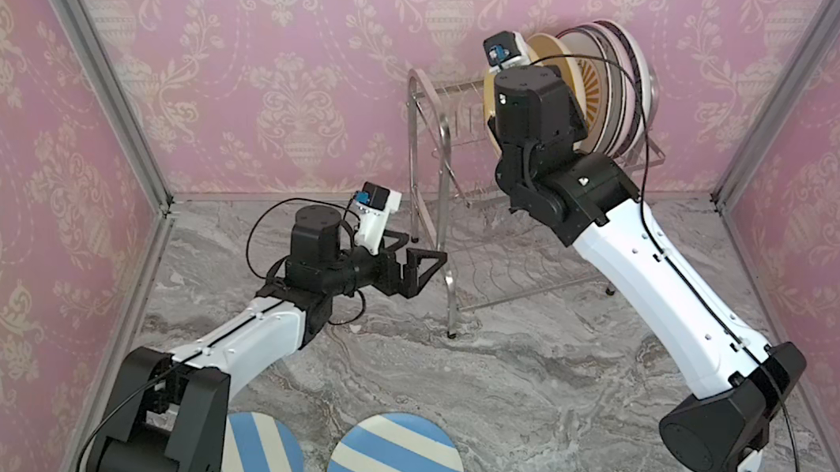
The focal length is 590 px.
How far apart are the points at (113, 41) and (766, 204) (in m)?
1.236
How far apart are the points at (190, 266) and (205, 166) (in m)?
0.224
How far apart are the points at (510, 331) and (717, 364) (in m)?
0.554
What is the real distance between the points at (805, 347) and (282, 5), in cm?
107.7
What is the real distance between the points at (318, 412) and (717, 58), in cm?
90.7
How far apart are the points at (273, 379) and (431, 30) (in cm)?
63.9
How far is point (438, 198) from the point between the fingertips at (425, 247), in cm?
7.7
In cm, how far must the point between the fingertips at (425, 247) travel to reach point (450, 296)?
11.0
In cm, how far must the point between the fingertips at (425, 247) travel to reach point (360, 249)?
11.6
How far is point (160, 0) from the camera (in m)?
0.947
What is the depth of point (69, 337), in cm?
95.7
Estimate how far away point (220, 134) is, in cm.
115.4
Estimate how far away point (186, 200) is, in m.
1.266
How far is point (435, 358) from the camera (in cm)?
99.8
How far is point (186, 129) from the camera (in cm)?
114.7
